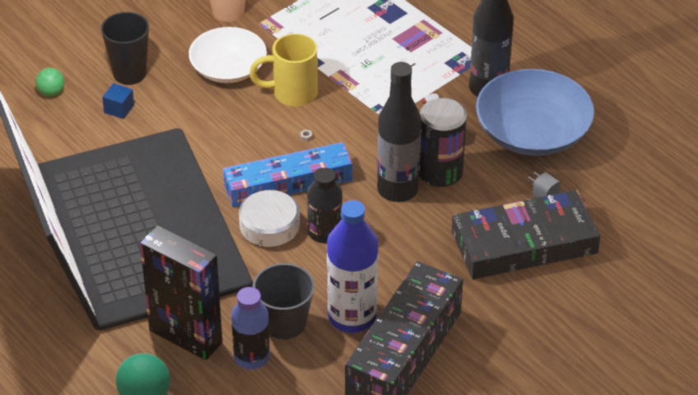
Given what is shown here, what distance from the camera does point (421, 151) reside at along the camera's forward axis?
2830mm

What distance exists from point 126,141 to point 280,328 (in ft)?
1.445

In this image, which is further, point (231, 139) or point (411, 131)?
point (231, 139)

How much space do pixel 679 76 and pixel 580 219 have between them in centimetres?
38.6

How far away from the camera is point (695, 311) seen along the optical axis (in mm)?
2697

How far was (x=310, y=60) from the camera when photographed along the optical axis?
2.925 m

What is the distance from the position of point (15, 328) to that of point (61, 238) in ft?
0.456

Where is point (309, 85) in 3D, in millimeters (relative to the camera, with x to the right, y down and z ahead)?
(-60, -167, 2958)

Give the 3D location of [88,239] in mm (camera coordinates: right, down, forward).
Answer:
(-365, 59, 2769)

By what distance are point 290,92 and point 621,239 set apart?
1.791 ft

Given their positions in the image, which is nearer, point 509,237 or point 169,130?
point 509,237

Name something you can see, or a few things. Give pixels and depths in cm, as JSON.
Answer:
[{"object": "ball", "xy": [142, 376], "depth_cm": 253.0}, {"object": "laptop", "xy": [119, 211], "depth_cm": 280.7}]

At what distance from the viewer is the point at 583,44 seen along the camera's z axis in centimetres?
307.9

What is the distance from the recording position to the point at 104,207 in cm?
281.2

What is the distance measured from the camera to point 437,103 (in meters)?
2.806

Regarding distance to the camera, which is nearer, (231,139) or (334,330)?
(334,330)

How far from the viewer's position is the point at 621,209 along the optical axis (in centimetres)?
283.1

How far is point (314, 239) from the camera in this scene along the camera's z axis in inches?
109.67
